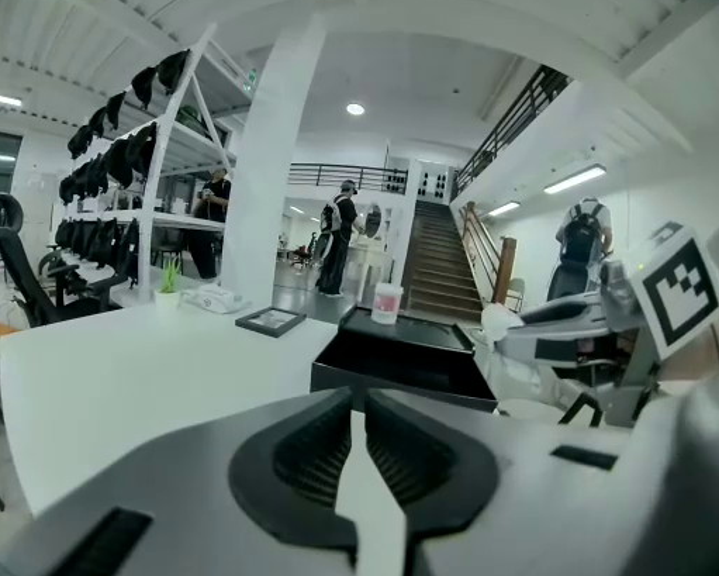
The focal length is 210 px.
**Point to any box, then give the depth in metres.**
(400, 361), 0.36 metres

